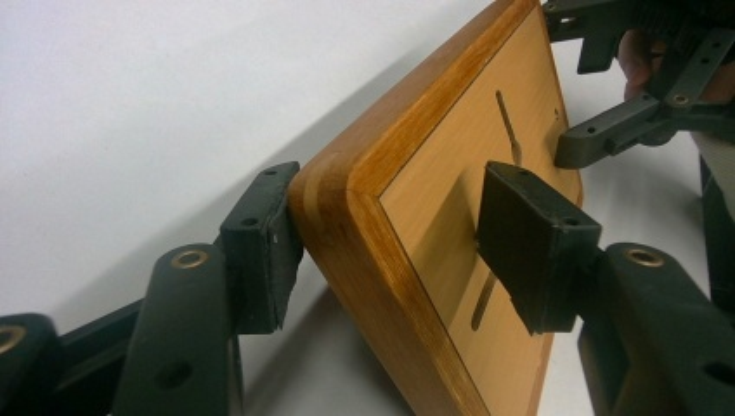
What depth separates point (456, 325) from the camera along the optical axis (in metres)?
0.091

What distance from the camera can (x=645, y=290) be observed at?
61mm

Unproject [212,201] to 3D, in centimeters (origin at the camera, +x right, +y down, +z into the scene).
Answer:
(-5.7, -0.2, 13.7)

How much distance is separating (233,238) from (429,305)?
1.72 inches

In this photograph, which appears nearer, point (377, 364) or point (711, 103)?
point (377, 364)

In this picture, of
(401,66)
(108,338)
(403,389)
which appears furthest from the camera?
(401,66)

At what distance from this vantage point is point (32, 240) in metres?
0.108

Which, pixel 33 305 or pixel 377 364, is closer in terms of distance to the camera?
pixel 33 305

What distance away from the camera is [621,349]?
6.2 centimetres

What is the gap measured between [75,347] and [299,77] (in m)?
0.154

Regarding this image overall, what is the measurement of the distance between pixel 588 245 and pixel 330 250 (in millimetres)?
51

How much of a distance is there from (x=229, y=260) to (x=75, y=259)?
0.229 ft

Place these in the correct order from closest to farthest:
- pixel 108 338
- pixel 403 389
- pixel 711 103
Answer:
1. pixel 108 338
2. pixel 403 389
3. pixel 711 103

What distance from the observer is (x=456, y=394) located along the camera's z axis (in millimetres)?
89

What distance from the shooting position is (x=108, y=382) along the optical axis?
62mm

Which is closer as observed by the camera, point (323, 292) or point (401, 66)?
point (323, 292)

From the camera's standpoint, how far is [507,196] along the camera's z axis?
0.291ft

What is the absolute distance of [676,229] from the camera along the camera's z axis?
30.0cm

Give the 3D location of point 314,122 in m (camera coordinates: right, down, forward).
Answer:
(-0.025, -0.041, 0.178)

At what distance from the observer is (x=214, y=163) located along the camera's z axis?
14.5 cm

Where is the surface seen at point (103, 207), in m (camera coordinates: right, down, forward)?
(-0.085, 0.000, 0.120)

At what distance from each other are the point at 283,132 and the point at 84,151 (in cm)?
7.3

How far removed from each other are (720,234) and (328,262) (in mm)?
393
